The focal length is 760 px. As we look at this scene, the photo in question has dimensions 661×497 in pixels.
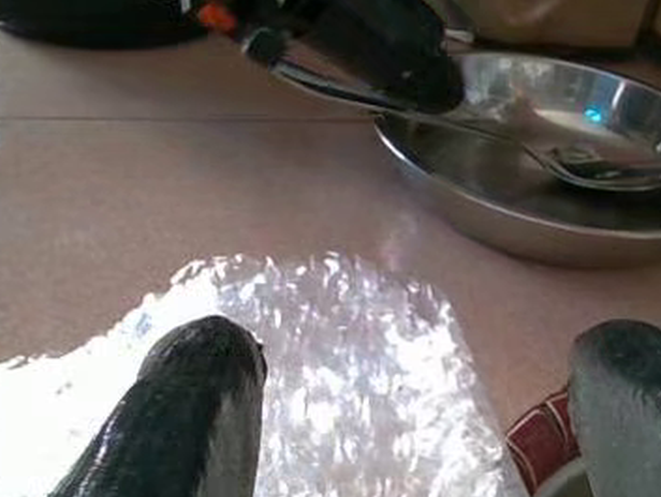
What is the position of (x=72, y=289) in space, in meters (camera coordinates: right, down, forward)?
(-0.090, 0.014, 0.265)

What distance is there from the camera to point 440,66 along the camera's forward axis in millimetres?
313

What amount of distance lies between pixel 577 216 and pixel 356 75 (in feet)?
0.36

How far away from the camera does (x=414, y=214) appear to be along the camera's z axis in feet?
1.04

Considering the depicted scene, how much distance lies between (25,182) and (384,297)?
0.638 feet

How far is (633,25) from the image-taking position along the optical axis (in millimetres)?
441

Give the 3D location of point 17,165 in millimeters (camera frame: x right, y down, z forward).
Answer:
(-134, -35, 334)

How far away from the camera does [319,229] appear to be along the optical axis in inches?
11.96

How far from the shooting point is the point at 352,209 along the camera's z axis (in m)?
0.32

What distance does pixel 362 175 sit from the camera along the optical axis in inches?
13.45

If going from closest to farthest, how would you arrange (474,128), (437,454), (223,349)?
(223,349) < (437,454) < (474,128)

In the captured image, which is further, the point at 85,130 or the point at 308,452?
the point at 85,130

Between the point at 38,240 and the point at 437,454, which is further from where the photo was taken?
the point at 38,240

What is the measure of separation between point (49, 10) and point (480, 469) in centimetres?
37.9

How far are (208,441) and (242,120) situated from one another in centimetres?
32.2

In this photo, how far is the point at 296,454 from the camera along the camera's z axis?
0.518ft

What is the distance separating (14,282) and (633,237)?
0.22m

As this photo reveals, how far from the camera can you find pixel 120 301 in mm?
261

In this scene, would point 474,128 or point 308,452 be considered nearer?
point 308,452

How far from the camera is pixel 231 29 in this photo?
294 millimetres

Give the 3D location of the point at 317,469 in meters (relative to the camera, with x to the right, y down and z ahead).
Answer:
(-0.003, 0.046, 0.154)

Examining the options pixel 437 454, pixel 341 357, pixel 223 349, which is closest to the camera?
pixel 223 349

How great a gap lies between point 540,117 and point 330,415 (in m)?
0.27
